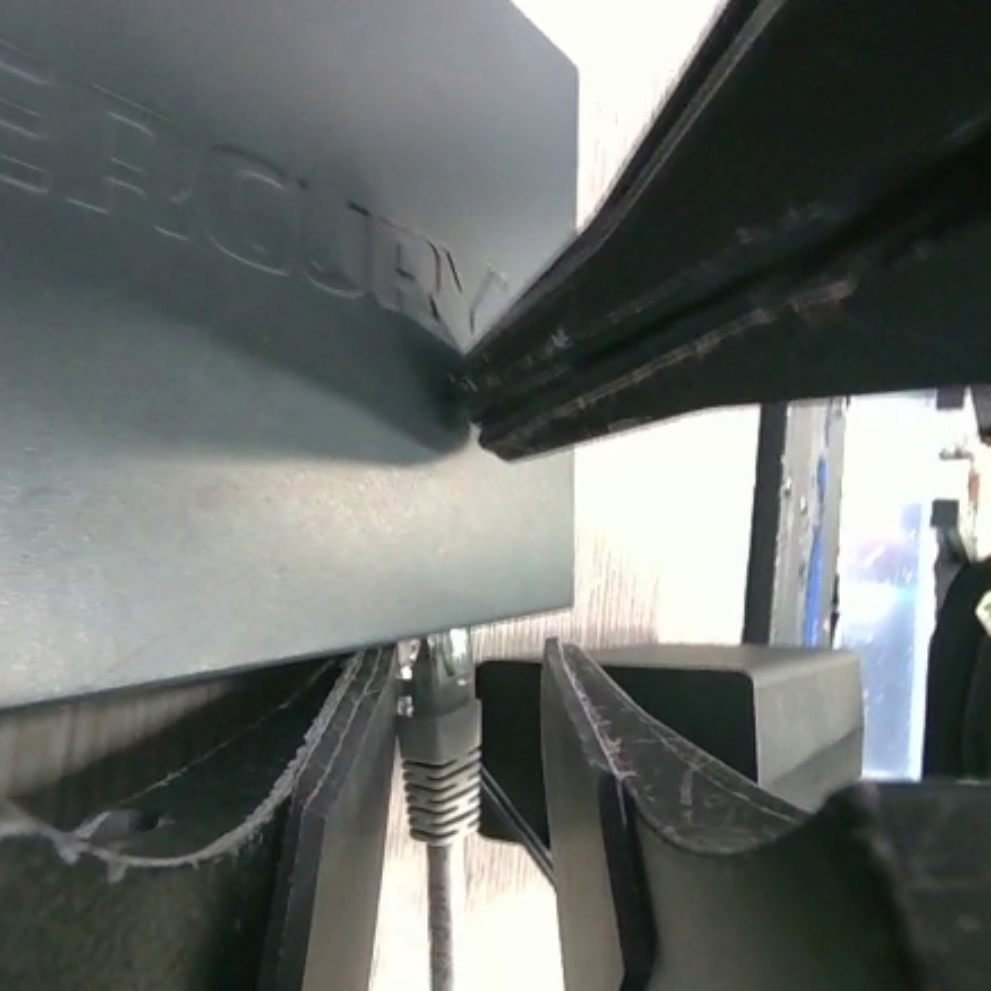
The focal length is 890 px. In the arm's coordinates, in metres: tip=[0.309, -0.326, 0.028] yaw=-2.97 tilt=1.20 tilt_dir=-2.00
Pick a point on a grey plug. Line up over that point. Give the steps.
Grey plug: at (437, 759)
Going straight down, the gripper lands at: (464, 656)
Offset right in the picture ≈ -0.004 m
Offset up in the picture ≈ -0.017 m
Picture right, in the arm's axes = (cos(yaw), sin(yaw)) = (cos(-2.97), sin(-2.97)) = (-0.985, -0.171)
Picture up, in the arm's axes = (-sin(yaw), cos(yaw)) = (0.171, -0.985)
Move = offset right × picture right + offset up × picture up = -0.004 × (-0.985, -0.171) + (-0.017) × (0.171, -0.985) = (0.001, 0.017) m
New position = tip + move = (0.309, -0.326) + (0.001, 0.017) = (0.310, -0.309) m
Distance to move = √(0.001² + 0.017²) = 0.017 m
Lined up to begin with (within 0.02 m)? 0.017 < 0.02, so yes
